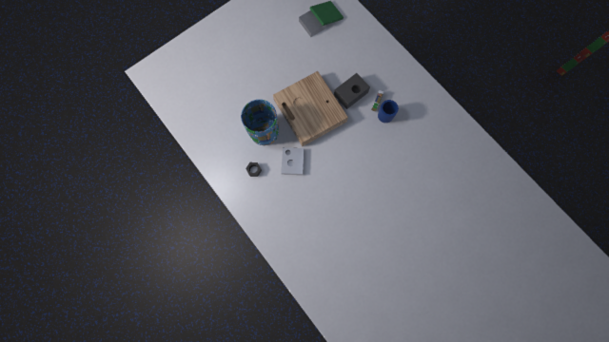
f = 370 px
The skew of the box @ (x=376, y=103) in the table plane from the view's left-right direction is 67°.
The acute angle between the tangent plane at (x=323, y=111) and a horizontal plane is 0°.
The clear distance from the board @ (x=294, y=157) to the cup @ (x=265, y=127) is 0.028 metres.
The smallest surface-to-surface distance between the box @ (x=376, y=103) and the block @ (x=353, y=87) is 0.023 metres.
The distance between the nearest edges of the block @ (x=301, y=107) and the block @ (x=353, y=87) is 0.009 metres.
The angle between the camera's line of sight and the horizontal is 76°.
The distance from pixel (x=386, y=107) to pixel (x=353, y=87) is 0.097 metres.
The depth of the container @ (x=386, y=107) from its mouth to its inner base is 0.042 metres.
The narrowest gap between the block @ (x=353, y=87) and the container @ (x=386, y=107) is 0.053 metres.
